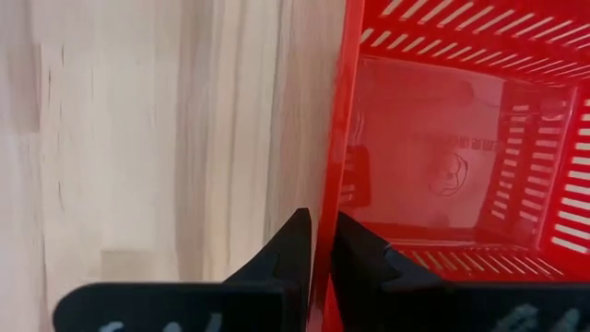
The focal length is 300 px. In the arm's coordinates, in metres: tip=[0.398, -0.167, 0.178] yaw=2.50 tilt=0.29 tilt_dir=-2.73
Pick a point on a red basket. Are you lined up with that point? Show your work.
Red basket: pixel (457, 174)
Spot straight below the gripper: (276, 166)
Error right in the image: about 0.146 m
Error up in the image: about -0.002 m
Image right, in the arm's axes = (cos(yaw), sin(yaw)) = (cos(2.50), sin(2.50)) = (-0.801, 0.598)
Image up, in the arm's axes = (-sin(yaw), cos(yaw)) = (-0.598, -0.801)
Move = error right * image right + error up * image up = 0.146 * (-0.801, 0.598) + (-0.002) * (-0.598, -0.801) = (-0.116, 0.089) m
Goal = tip + move = (0.398, -0.167) + (-0.116, 0.089) = (0.282, -0.078) m
Distance to move = sqrt((-0.116)^2 + 0.089^2) = 0.146 m
Lined up (within 0.02 m)? 0.146 >= 0.02, so no
